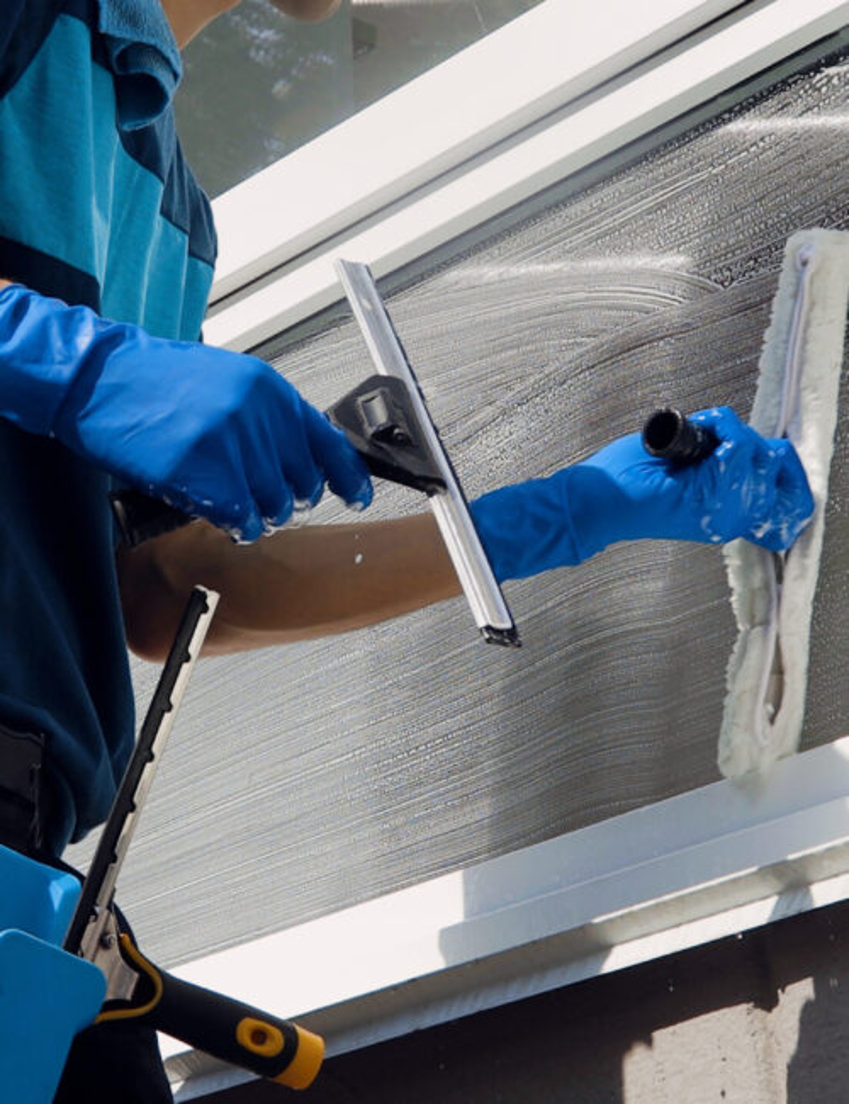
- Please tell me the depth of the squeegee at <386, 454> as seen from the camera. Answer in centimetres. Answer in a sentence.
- The camera sees the squeegee at <386, 454> at a depth of 171.6 cm.
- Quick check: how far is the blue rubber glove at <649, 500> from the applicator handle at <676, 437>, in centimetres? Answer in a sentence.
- The straight-line distance between the blue rubber glove at <649, 500> and the applicator handle at <676, 437> is 7.0 cm.
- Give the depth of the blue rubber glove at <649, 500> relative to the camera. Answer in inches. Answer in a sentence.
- The blue rubber glove at <649, 500> has a depth from the camera of 74.3 in.
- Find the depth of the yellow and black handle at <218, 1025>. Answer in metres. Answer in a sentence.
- In camera coordinates, the yellow and black handle at <218, 1025> has a depth of 1.669 m.
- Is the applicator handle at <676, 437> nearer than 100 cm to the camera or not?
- No
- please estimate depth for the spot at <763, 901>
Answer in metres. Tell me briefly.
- The spot at <763, 901> is at a depth of 1.835 m.
